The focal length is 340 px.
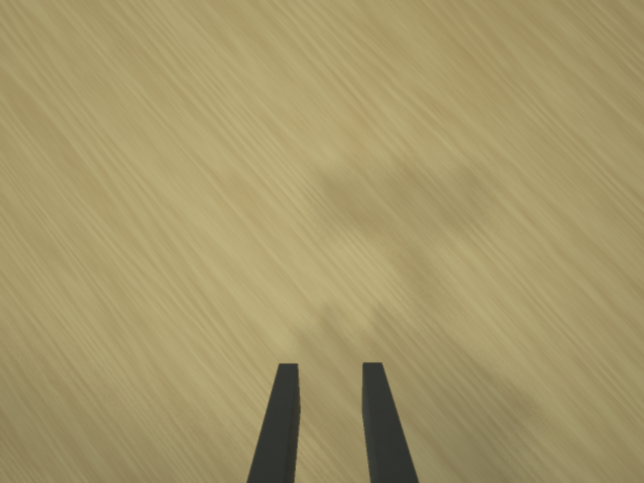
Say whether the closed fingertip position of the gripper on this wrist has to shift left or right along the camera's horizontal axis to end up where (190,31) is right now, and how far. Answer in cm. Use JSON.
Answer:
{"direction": "left", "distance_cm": 7.1}

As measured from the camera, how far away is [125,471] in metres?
0.185

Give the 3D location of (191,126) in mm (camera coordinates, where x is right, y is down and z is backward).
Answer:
(-68, -60, -178)

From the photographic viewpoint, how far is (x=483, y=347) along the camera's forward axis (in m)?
0.159

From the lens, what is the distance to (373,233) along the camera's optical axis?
16.5cm

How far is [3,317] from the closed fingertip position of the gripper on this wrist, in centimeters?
20.6

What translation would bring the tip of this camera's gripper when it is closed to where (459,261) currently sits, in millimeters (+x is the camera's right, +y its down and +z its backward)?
(62, -34, -59)

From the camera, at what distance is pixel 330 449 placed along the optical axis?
16.9 cm

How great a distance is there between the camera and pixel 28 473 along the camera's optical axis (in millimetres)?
193

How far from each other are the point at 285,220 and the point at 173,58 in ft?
0.341

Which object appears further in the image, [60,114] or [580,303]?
[60,114]

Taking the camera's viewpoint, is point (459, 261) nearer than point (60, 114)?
Yes

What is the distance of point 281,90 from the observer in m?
0.171

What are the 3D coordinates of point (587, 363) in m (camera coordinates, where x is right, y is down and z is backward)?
(0.118, 0.055, -0.153)

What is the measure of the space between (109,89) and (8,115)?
0.064 m

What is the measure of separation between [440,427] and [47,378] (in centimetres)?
21.1

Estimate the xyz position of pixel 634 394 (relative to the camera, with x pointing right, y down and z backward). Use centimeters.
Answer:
(13.7, 6.7, -15.0)

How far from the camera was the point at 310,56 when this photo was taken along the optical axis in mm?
169

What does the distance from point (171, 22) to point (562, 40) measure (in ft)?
0.623

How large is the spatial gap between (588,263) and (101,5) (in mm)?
276

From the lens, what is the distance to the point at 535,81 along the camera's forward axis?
0.507ft

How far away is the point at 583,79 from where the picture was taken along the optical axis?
0.498 ft

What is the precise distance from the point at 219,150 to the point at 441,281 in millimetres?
128

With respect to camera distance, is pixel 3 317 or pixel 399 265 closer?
pixel 399 265
